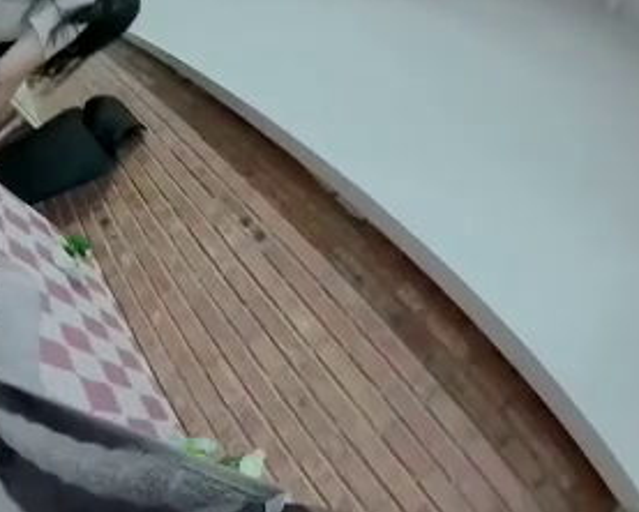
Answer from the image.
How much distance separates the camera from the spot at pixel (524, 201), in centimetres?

75.4 centimetres

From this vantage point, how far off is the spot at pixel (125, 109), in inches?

49.9 inches

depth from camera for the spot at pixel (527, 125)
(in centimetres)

87.2 centimetres

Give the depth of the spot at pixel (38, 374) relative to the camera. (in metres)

0.393 metres

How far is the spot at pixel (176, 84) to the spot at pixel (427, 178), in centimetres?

123.7 centimetres

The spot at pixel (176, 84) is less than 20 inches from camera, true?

no

